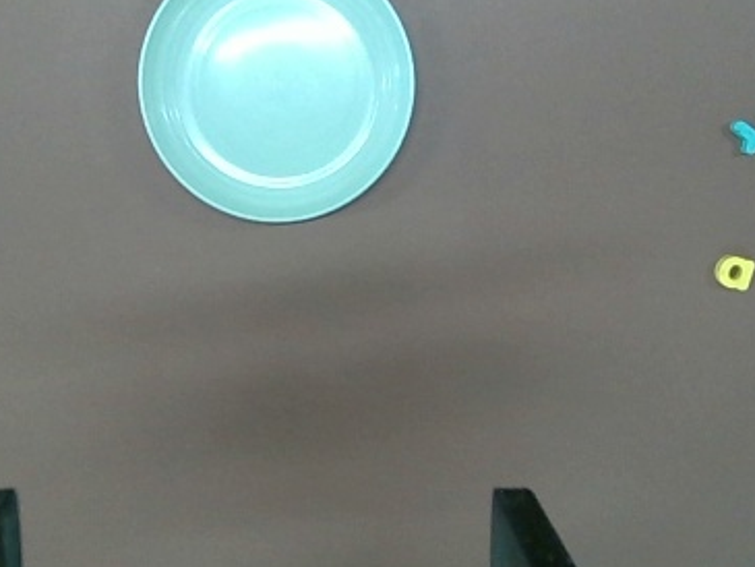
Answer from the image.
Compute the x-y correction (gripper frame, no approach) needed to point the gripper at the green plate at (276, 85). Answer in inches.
Move the gripper 0.6 inches left and 4.3 inches up.

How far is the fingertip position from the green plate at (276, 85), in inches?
17.6 inches, roughly.

